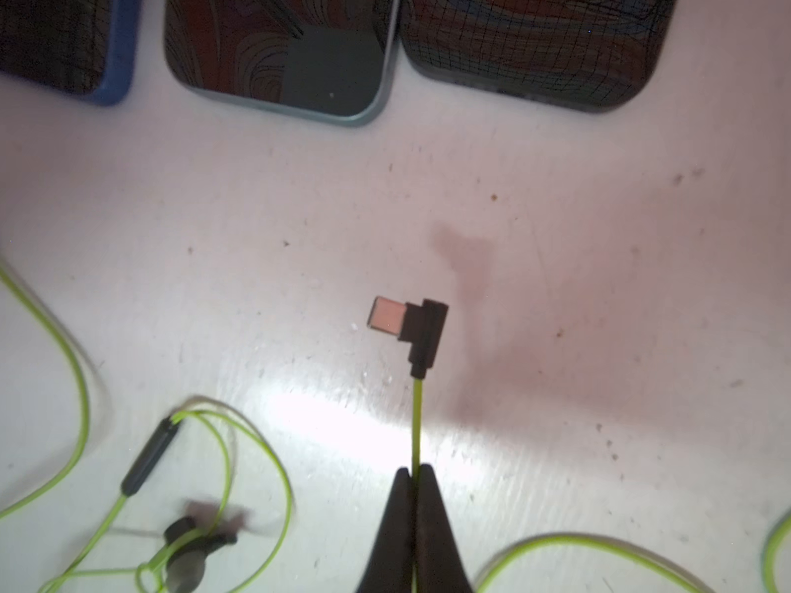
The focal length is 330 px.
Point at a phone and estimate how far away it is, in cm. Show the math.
Location: (297, 56)
Edge pixels: (167, 61), (393, 61)
Size in pixels = 393 - 167 = 226 px
Actual size ≈ 7.2 cm
Distance from the camera = focal length · actual size / size in pixels = 330 · 7.2 / 226 = 10.5 cm
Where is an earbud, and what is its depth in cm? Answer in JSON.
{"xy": [188, 560], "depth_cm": 12.1}
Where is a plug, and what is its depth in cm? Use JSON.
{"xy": [416, 323], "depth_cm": 9.3}
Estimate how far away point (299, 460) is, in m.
0.128
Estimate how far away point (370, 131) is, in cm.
10.8
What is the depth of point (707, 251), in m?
0.103
